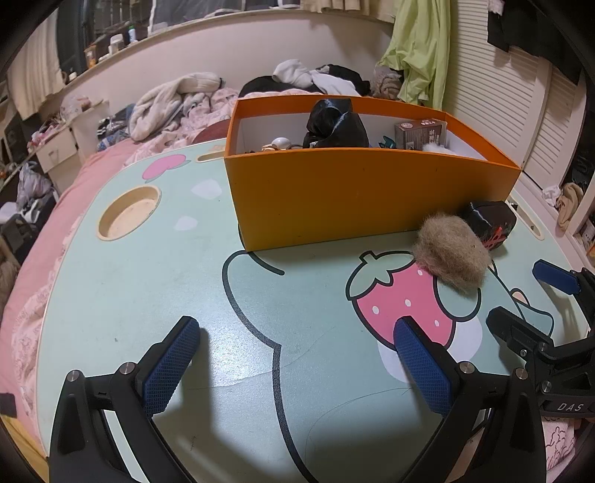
<question>Range to pixel (404, 104)? Measure in millimeters.</question>
<answer>About 188mm.</answer>
<question>Need depth of pixel (210, 286) from the camera. Measure in millimeters.</question>
<answer>About 129mm.</answer>
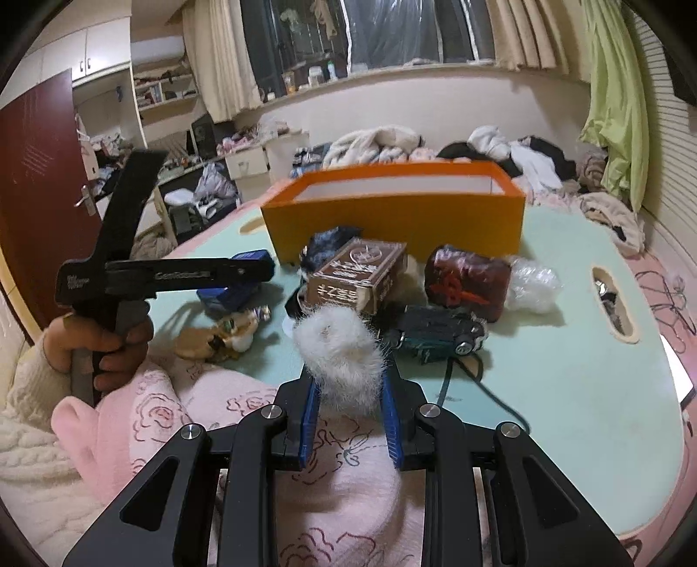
<question>Range to pixel (451, 439)? Measure in millimeters.</question>
<answer>About 64mm.</answer>
<question>Need depth of pixel (457, 103) from the camera. Measure in millimeters.</question>
<answer>About 1029mm.</answer>
